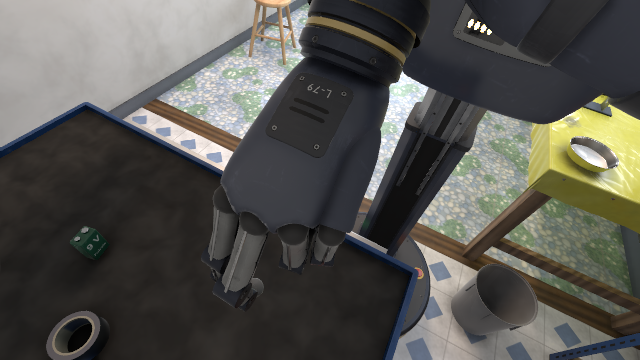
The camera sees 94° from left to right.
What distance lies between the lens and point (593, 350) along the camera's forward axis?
1098 mm

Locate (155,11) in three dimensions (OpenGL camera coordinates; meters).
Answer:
(-0.999, 1.024, -1.804)

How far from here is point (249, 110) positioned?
2.090m

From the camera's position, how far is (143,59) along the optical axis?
6.128 feet

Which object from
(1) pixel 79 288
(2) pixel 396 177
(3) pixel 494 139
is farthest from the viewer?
(3) pixel 494 139

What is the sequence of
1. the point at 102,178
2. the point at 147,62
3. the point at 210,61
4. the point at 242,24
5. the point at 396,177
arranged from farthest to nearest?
the point at 242,24 → the point at 210,61 → the point at 147,62 → the point at 396,177 → the point at 102,178

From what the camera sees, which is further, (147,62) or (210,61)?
(210,61)

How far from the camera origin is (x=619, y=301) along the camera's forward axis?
128.4 centimetres

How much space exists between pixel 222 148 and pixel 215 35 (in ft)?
3.542

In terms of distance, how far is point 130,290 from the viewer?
381mm

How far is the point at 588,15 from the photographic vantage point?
0.106 m

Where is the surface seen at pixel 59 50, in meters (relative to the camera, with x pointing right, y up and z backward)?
(-1.272, 0.632, -1.450)

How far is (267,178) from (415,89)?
2591mm

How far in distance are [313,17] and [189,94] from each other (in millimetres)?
2253

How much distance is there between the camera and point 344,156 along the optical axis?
0.499 feet

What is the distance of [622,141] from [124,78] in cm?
247.1

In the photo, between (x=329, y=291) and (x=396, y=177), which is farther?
(x=396, y=177)

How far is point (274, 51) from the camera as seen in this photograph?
103.18 inches

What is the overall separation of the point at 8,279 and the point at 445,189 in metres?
1.862

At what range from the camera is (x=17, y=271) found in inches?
15.00

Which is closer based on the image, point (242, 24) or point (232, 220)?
point (232, 220)

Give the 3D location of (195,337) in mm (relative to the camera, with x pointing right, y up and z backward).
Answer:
(-149, -189, -356)

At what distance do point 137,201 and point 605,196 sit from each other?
1292 mm
